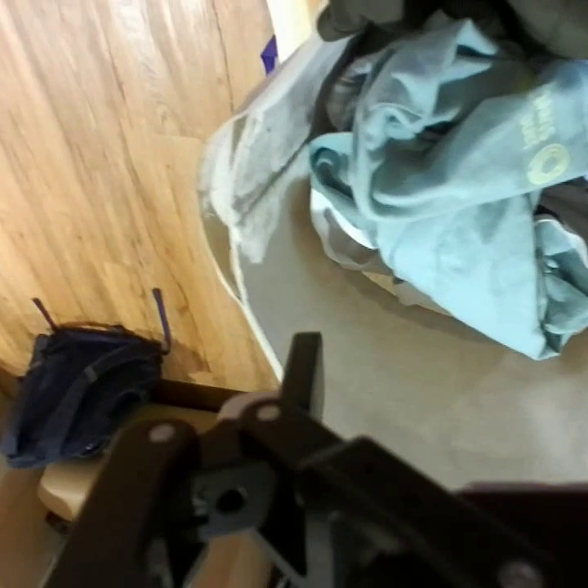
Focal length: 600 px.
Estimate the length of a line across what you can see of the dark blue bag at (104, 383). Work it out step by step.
Physical span ≈ 40.4 cm
Opposite edges: (29, 365), (150, 394)
Span in the image = √((150 - 29)² + (394 - 365)²) = 124 px
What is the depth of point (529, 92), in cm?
30.2
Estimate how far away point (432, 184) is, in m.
0.314
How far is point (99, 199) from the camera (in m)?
1.540
